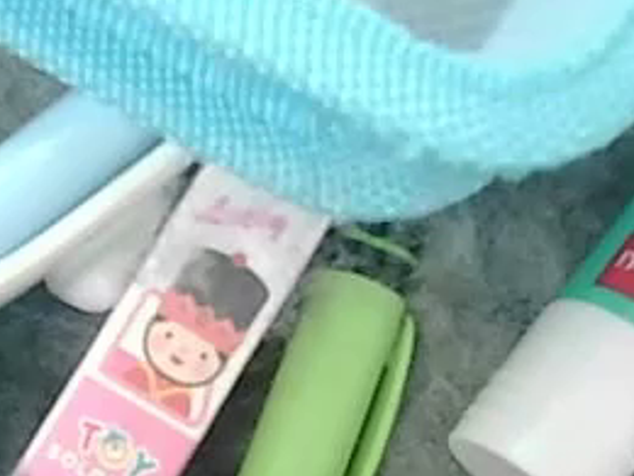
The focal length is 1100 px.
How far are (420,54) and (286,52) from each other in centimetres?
1.1

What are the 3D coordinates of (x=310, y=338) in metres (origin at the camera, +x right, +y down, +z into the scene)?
(-0.001, 0.012, 0.131)

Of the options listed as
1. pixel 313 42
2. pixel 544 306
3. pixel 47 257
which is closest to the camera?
pixel 313 42

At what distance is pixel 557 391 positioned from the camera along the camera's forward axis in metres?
0.126

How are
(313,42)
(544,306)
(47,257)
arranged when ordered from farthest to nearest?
(544,306) → (47,257) → (313,42)

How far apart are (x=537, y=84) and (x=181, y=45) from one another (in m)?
0.033

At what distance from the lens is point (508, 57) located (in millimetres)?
101

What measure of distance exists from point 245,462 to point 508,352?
0.124 feet

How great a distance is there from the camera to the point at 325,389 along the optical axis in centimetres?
12.9

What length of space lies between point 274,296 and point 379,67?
0.036 meters

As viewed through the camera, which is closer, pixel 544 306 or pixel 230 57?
pixel 230 57

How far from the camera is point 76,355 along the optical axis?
13.3cm

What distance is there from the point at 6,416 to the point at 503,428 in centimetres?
5.9

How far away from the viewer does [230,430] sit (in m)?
0.135

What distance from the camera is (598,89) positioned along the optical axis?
0.099 meters

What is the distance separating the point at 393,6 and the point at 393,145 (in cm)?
3.5

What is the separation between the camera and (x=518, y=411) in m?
0.126

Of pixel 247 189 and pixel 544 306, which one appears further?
pixel 544 306

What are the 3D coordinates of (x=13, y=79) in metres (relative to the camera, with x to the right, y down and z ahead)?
(-0.038, -0.020, 0.138)

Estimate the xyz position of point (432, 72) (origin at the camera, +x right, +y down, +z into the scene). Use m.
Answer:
(0.010, -0.014, 0.096)

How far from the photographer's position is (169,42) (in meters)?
0.107

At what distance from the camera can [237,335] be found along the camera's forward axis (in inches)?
4.80

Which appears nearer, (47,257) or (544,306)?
(47,257)
